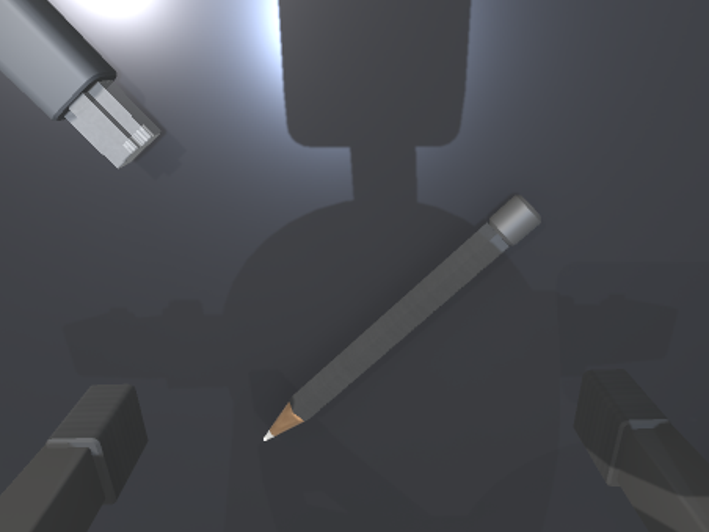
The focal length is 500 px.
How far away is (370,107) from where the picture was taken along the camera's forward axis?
12.1cm

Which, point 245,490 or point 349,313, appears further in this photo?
point 245,490

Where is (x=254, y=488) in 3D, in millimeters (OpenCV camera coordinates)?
(-34, 77, 171)

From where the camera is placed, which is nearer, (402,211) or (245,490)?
(402,211)

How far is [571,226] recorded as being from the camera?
0.133 metres

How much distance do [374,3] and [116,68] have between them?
0.200 ft

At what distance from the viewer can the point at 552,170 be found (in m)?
0.127

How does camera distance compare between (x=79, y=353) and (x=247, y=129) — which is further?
(x=79, y=353)

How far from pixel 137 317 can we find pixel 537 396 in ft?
0.406

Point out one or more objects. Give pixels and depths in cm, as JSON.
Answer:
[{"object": "pencil", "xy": [410, 311], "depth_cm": 13.3}, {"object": "plug", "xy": [54, 63], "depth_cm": 10.4}]

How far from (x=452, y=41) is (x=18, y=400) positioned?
0.162 meters

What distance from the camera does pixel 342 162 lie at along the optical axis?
126mm

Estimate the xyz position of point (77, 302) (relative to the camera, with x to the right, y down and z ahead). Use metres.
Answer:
(-0.077, 0.010, 0.142)

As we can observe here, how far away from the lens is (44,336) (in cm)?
14.6

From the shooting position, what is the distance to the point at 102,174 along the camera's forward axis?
0.127m

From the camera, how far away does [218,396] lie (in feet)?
0.509

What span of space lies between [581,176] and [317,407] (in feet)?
0.318

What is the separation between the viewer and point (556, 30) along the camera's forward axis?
0.373ft
